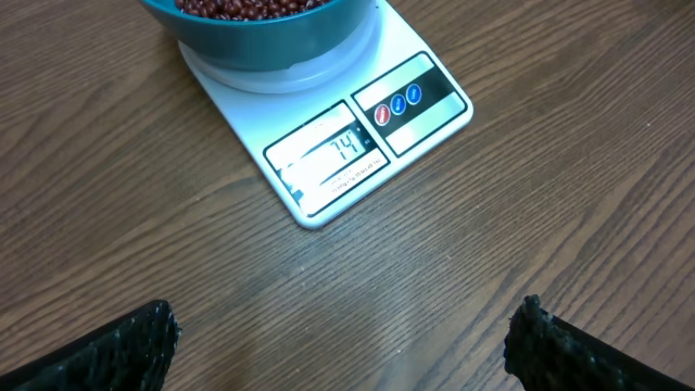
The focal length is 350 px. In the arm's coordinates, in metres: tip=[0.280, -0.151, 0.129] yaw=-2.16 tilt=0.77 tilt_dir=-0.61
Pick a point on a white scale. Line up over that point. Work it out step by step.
White scale: pixel (337, 120)
Spot straight below the gripper: (341, 315)
Offset right in the image ≈ -0.005 m
Offset up in the image ≈ 0.128 m
Image right, in the arm's axes = (cos(yaw), sin(yaw)) = (cos(-2.16), sin(-2.16)) = (-0.556, -0.831)
Image up, in the arm's axes = (-sin(yaw), cos(yaw)) = (0.831, -0.556)
Move = offset right * image right + offset up * image up = -0.005 * (-0.556, -0.831) + 0.128 * (0.831, -0.556) = (0.109, -0.067) m
Target = tip + move = (0.280, -0.151) + (0.109, -0.067) = (0.389, -0.218) m
Length of the move = sqrt(0.109^2 + (-0.067)^2) = 0.128 m
Lined up already (within 0.02 m)? 0.128 >= 0.02, so no
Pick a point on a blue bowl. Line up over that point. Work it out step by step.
Blue bowl: pixel (254, 45)
Spot straight below the gripper: (341, 315)
Offset right in the image ≈ -0.048 m
Offset up in the image ≈ 0.134 m
Image right, in the arm's axes = (cos(yaw), sin(yaw)) = (cos(-2.16), sin(-2.16)) = (-0.556, -0.831)
Image up, in the arm's axes = (-sin(yaw), cos(yaw)) = (0.831, -0.556)
Move = offset right * image right + offset up * image up = -0.048 * (-0.556, -0.831) + 0.134 * (0.831, -0.556) = (0.138, -0.035) m
Target = tip + move = (0.280, -0.151) + (0.138, -0.035) = (0.418, -0.186) m
Length of the move = sqrt(0.138^2 + (-0.035)^2) = 0.142 m
Lined up already (within 0.02 m)? 0.142 >= 0.02, so no
